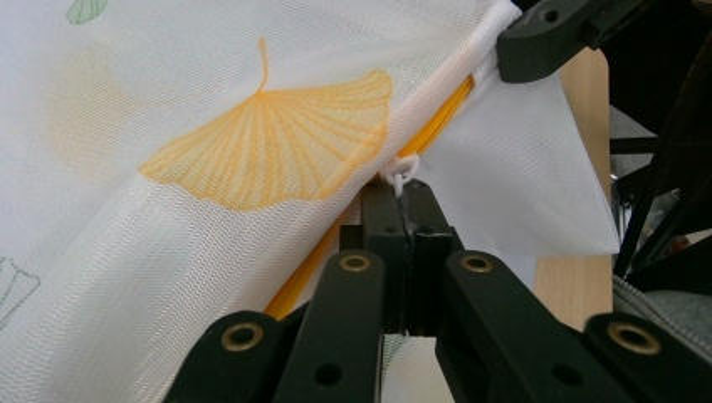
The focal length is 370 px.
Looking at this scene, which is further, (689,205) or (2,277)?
(689,205)

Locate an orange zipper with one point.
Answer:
(439, 126)

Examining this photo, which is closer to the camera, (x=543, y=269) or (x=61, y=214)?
(x=61, y=214)

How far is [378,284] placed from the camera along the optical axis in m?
0.069

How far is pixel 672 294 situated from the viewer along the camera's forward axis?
0.929 feet

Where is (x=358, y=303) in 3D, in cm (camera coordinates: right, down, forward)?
(0.0, 1.8, 6.4)

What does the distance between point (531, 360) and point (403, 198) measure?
55 mm

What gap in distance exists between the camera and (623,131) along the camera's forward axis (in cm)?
118.1

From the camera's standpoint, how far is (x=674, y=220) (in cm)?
104.3

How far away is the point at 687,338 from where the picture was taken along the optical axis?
0.756 ft

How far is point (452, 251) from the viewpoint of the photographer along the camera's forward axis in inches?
3.26

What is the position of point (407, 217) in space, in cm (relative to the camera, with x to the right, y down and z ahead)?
(1.3, 0.4, 9.0)

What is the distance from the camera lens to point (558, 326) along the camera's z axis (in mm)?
56

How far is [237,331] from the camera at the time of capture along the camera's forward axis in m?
0.060

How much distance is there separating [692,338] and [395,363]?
22.4 cm

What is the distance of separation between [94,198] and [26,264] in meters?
0.026

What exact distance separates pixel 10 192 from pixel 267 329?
0.359 feet

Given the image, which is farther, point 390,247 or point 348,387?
point 390,247
